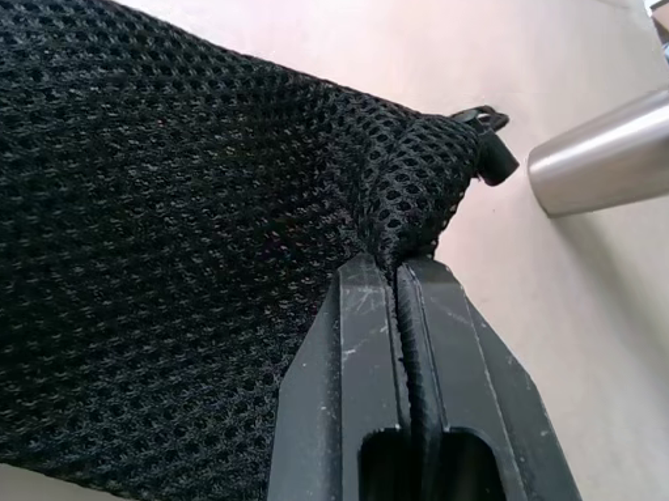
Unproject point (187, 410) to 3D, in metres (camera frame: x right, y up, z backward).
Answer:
(-0.025, -0.027, -0.089)

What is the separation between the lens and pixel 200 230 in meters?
0.100

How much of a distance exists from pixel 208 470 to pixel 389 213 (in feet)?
0.171

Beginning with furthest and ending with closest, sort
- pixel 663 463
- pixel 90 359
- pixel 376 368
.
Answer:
1. pixel 663 463
2. pixel 90 359
3. pixel 376 368

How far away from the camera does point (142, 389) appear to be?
0.088 m

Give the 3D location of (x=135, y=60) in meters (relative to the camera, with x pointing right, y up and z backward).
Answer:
(-0.038, 0.036, -0.098)

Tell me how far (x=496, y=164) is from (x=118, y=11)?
81 mm

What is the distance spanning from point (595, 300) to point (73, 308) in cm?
29.3

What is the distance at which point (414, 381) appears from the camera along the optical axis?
2.46 inches

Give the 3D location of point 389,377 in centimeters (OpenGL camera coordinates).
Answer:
(0.6, -1.5, -6.1)

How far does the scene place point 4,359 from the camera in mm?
79

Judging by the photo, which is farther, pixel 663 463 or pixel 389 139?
pixel 663 463

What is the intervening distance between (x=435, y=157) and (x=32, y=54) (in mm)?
72

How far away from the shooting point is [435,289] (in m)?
0.073

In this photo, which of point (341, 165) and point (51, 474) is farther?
point (341, 165)

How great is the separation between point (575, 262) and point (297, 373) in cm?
27.8

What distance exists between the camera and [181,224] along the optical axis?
98 mm

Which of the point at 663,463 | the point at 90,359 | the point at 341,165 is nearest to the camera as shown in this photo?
the point at 90,359

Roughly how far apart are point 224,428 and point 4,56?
7.2cm

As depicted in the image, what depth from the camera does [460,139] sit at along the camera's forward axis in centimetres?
9.7

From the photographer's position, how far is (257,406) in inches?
3.67

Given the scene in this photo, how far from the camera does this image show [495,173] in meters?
0.108

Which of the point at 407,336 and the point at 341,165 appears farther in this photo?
the point at 341,165
